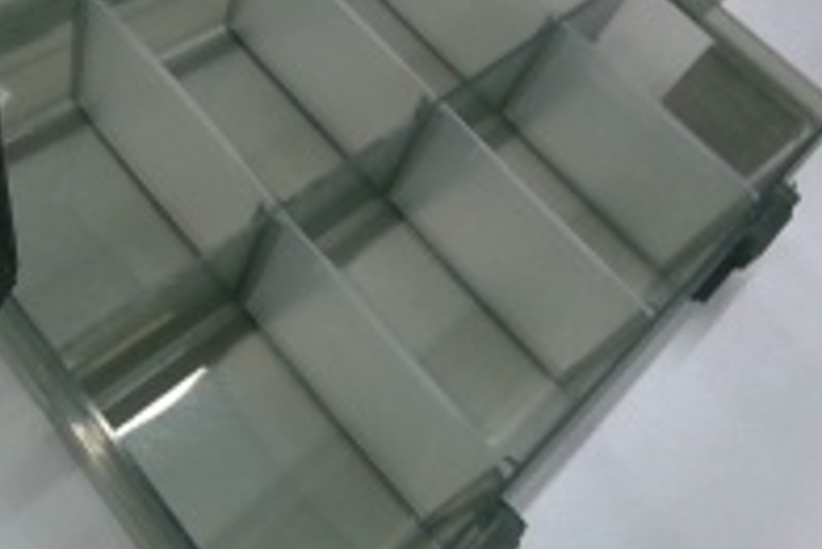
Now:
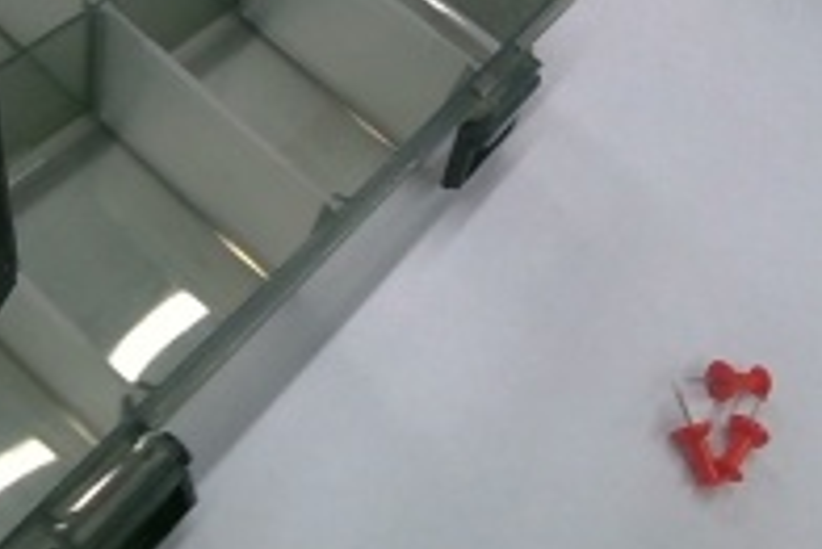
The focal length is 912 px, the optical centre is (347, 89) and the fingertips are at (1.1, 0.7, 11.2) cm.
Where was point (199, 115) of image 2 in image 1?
[515, 211]
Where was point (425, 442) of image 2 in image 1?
[682, 543]
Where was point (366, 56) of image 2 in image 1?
[632, 170]
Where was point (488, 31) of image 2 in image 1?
[722, 154]
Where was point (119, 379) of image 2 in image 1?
[484, 451]
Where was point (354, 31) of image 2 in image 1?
[624, 146]
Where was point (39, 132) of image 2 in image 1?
[345, 206]
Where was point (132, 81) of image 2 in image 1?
[442, 172]
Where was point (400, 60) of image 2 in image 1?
[671, 179]
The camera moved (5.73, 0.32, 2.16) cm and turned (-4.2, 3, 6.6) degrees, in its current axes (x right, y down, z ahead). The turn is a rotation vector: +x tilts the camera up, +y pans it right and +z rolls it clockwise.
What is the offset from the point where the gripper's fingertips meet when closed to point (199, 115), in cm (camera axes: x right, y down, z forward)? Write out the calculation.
In image 1: (515, 211)
Lens distortion: small
With the camera's turn undone = (515, 211) rotated by (4.2, -3, -6.6) degrees = (474, 126)
Disparity in x = 474 - 199 = 275 px
Pixels from centre = 474 - 347 = 127 px
Depth = (focal length * move right - pixels from centre * move ahead) / disparity = (912 * 5.73 - 127 * 2.16) / 275 = (5225.76 - 274.32) / 275 = 4951.44 / 275 = 18.0 cm
Right of the camera = (x - centre x) * depth / focal length = (199 - 347) * 18.0 / 912 = -2.9 cm
Down from the camera = (y - centre y) * depth / focal length = (115 - 89) * 18.0 / 912 = 0.5 cm
From the fingertips = (right, down, depth) - fingertips = (-2.9, 0.5, 18.0) - (1.1, 0.7, 11.2) = (-4.0, -0.2, 6.8) cm
If I closed now, would that point be between the fingertips? no
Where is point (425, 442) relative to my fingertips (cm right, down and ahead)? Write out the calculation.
In image 1: (682, 543)
Lens distortion: small
With the camera's turn undone = (682, 543) rotated by (4.2, -3, -6.6) degrees = (663, 419)
Disparity in x = 663 - 425 = 238 px
Pixels from centre = 663 - 347 = 316 px
Depth = (focal length * move right - pixels from centre * move ahead) / disparity = (912 * 5.73 - 316 * 2.16) / 238 = (5225.76 - 682.56) / 238 = 4543.2 / 238 = 19.1 cm
Right of the camera = (x - centre x) * depth / focal length = (425 - 347) * 19.1 / 912 = 1.6 cm
Down from the camera = (y - centre y) * depth / focal length = (442 - 89) * 19.1 / 912 = 7.4 cm
From the fingertips = (right, down, depth) - fingertips = (1.6, 7.4, 19.1) - (1.1, 0.7, 11.2) = (0.5, 6.7, 7.9) cm
If I closed now, would that point be between the fingertips? no
